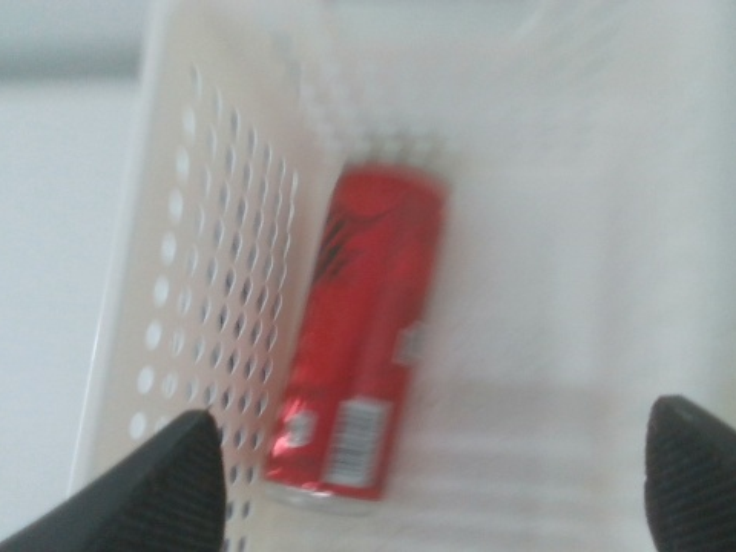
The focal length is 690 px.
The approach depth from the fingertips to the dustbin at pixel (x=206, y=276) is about 14.0 cm.
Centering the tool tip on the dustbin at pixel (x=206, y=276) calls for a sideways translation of 8.0 cm to the left.
